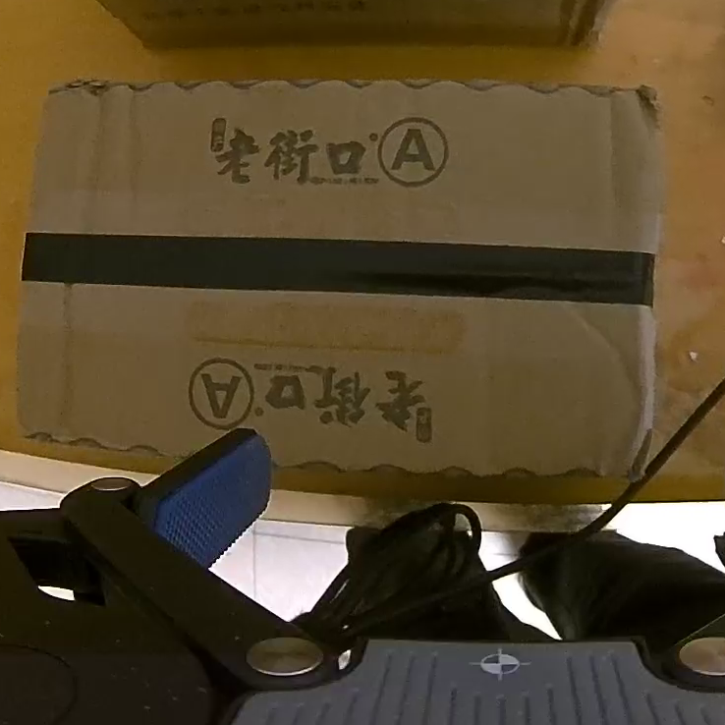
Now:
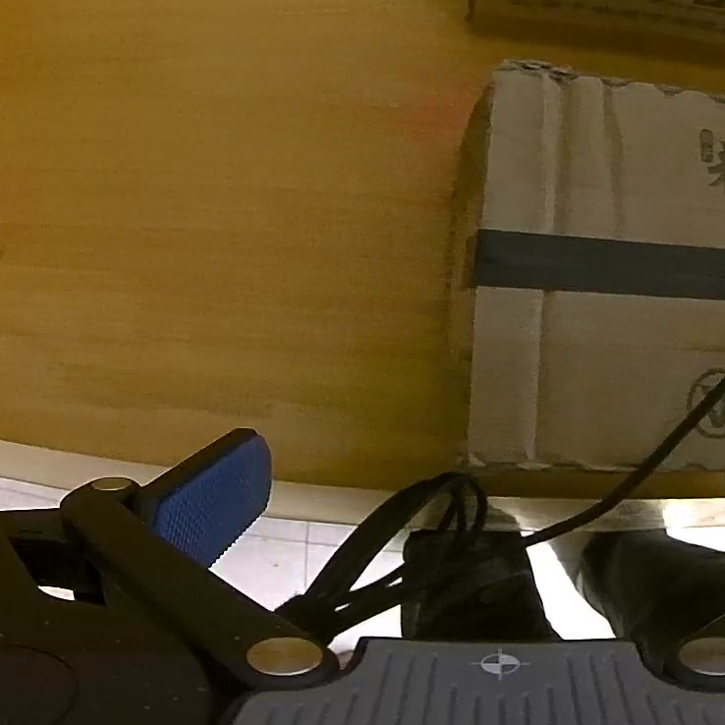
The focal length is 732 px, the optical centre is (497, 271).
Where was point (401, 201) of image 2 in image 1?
hidden
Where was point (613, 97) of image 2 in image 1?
[137, 102]
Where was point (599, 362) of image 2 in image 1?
[111, 347]
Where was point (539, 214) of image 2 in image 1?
[71, 216]
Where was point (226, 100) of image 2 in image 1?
out of view
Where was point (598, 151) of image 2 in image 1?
[121, 154]
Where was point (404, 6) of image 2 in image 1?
[102, 32]
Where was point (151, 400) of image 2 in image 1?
out of view
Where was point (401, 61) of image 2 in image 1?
hidden
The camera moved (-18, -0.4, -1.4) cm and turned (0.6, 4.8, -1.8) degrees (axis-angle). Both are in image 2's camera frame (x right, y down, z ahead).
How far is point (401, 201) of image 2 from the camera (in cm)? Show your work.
Same point in image 1: hidden, so can't triangulate
Depth by eye ≈ 30.8 cm
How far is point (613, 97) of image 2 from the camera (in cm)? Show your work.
Same point in image 1: (137, 102)
Lens distortion: too large to triangulate
Depth by eye ≈ 23.3 cm
